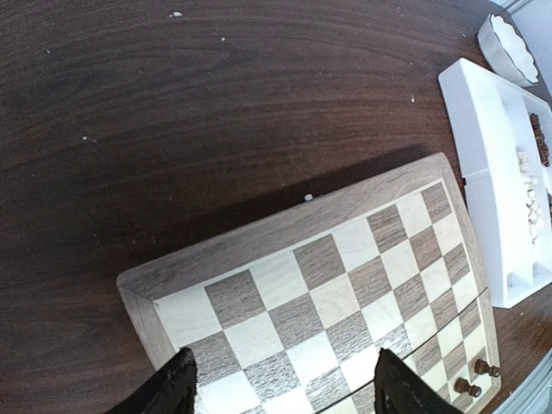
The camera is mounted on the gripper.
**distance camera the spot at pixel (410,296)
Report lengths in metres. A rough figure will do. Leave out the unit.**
0.21

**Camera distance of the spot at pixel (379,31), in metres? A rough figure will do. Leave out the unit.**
0.28

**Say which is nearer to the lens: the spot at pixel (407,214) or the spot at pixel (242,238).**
spot at pixel (242,238)

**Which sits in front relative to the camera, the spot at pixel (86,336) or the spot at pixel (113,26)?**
spot at pixel (86,336)

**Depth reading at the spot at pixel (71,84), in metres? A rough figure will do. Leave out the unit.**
0.18

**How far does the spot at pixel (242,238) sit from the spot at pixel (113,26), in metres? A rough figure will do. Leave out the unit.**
0.23

